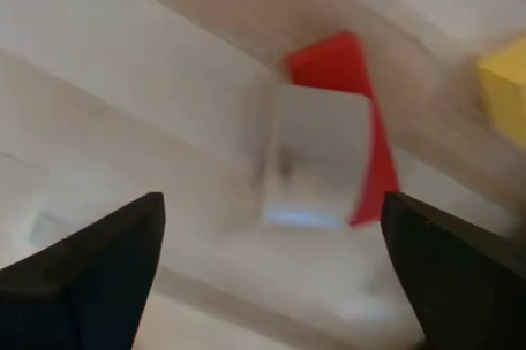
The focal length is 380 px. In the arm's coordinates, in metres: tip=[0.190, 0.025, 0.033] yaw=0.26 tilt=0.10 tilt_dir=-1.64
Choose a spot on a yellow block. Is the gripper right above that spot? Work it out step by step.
Yellow block: at (520, 71)
Spot straight below the gripper: (273, 178)
Error right in the image ≈ 0.091 m
Error up in the image ≈ 0.028 m
Image right, in the arm's axes = (cos(yaw), sin(yaw)) = (cos(0.26), sin(0.26)) = (0.966, 0.257)
Image up, in the arm's axes = (-sin(yaw), cos(yaw)) = (-0.257, 0.966)
Move = error right · image right + error up · image up = 0.091 · (0.966, 0.257) + 0.028 · (-0.257, 0.966) = (0.081, 0.050) m
New position = tip + move = (0.190, 0.025) + (0.081, 0.050) = (0.271, 0.075) m
Distance to move = √(0.081² + 0.050²) = 0.095 m
Lined up (within 0.02 m)? 0.095 ≥ 0.02, so no
